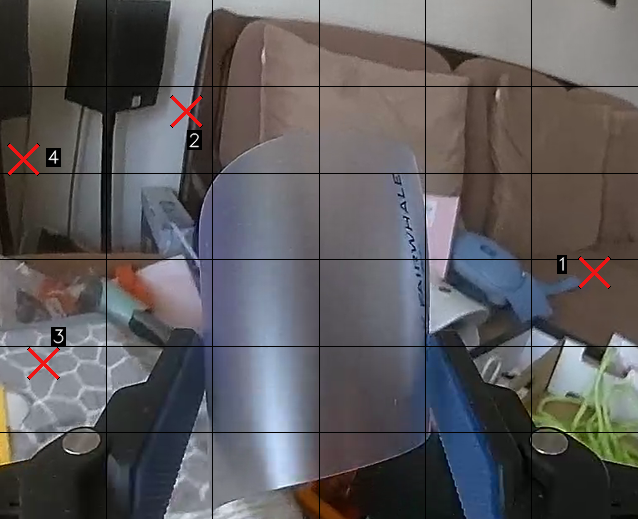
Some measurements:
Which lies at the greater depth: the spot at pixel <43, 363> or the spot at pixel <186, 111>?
the spot at pixel <186, 111>

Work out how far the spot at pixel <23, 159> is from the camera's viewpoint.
0.966 m

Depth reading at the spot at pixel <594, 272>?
1.310 m

